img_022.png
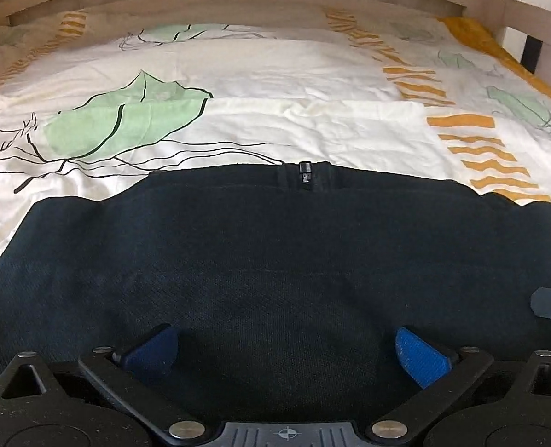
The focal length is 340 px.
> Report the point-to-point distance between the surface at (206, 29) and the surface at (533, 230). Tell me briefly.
About 74.8 centimetres.
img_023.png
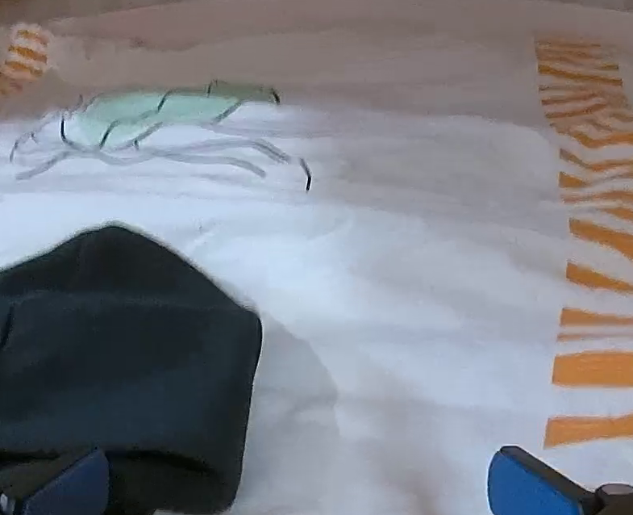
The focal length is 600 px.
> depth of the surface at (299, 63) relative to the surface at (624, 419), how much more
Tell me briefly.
46.5 centimetres more distance.
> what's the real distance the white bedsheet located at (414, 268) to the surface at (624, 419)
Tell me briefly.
Estimated: 11.9 centimetres.
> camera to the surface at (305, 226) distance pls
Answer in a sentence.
I'd estimate 30.1 centimetres.
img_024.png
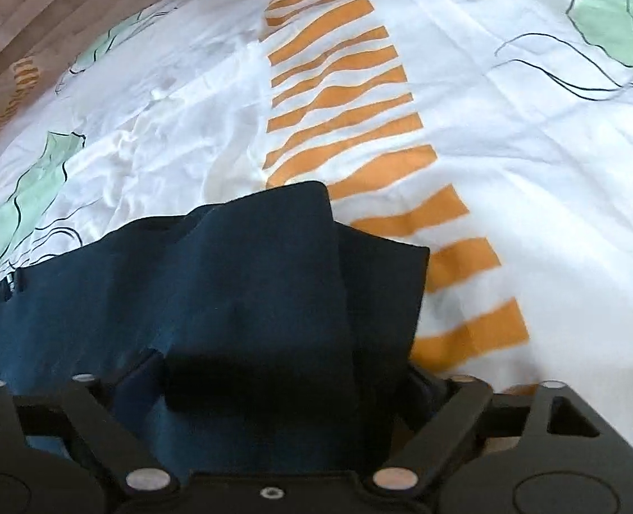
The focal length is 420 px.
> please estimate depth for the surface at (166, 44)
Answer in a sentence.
That's 48.0 centimetres.
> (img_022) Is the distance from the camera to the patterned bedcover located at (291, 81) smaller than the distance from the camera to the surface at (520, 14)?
yes
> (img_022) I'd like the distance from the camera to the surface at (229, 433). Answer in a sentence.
Its depth is about 5.8 centimetres.
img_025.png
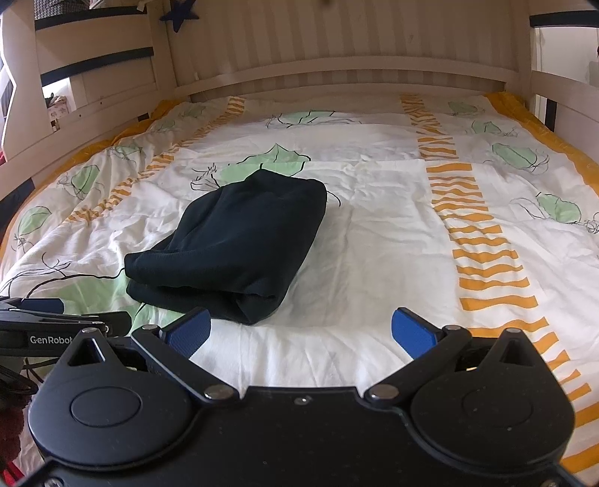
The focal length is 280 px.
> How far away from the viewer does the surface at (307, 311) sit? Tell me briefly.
About 27.1 centimetres.
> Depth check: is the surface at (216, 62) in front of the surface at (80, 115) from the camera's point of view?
no
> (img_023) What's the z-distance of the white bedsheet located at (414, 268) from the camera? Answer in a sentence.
The white bedsheet located at (414, 268) sits about 27.4 centimetres away.
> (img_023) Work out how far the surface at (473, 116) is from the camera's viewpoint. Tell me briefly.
Roughly 50.4 centimetres.
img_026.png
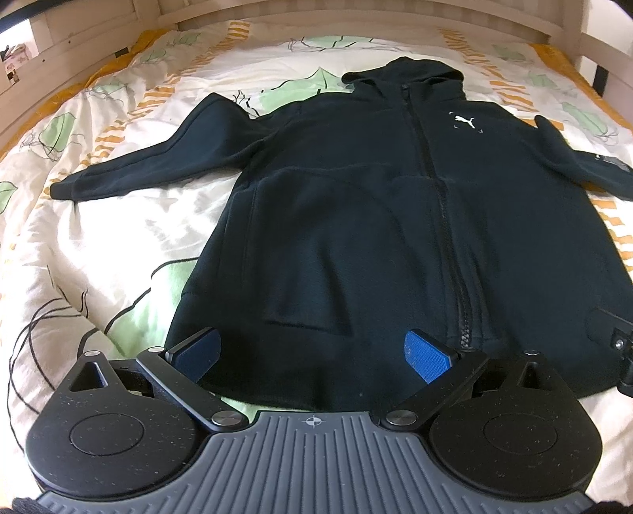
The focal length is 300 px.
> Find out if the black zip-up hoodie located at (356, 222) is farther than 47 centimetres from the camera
no
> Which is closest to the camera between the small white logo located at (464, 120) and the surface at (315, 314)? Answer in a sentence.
The surface at (315, 314) is closer.
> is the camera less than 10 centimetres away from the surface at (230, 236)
no
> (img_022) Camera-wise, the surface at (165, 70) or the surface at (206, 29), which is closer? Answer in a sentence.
The surface at (165, 70) is nearer the lens.
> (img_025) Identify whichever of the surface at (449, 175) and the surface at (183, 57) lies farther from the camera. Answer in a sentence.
The surface at (183, 57) is further.
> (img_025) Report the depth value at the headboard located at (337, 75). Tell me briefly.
Roughly 115.0 centimetres.
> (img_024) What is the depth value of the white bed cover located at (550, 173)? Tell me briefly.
Around 14.5 centimetres.
